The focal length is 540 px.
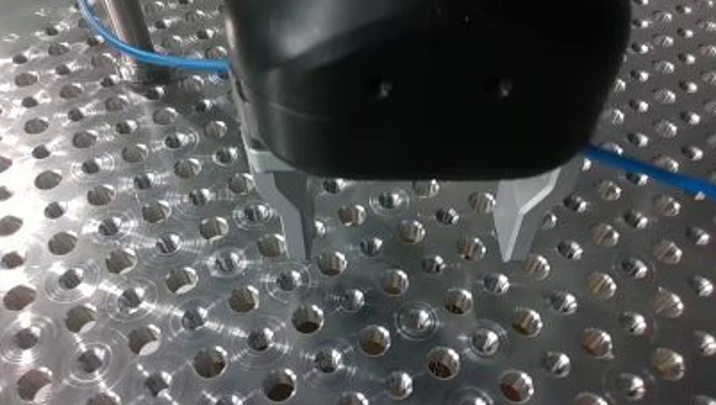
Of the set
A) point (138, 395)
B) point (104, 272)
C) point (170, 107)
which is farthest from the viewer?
point (170, 107)

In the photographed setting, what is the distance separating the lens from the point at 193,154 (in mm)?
195

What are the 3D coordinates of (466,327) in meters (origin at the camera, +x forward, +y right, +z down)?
(0.156, 0.032, 0.036)

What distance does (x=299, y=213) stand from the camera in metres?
0.152

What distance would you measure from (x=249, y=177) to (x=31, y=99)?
94 mm

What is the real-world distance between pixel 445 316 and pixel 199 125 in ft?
0.375

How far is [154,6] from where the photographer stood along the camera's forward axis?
25.1 cm

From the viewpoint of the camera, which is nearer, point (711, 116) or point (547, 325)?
point (547, 325)

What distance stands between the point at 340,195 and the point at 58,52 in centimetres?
14.1

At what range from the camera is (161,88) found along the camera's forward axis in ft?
0.710

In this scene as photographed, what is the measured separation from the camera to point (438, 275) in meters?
0.167

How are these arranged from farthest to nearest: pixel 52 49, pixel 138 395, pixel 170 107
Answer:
1. pixel 52 49
2. pixel 170 107
3. pixel 138 395

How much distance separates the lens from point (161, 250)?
0.557 ft

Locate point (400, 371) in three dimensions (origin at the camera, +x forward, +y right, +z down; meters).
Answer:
(0.148, 0.012, 0.047)

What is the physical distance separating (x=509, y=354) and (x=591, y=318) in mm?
29

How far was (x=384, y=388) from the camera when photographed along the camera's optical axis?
14.5cm

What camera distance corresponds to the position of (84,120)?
0.668 ft

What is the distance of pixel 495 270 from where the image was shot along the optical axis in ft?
0.553

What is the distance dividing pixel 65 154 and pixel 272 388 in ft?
0.372

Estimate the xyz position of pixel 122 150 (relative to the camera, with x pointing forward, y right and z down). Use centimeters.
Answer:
(19.5, -8.3, -1.8)

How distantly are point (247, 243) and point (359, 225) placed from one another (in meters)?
0.036
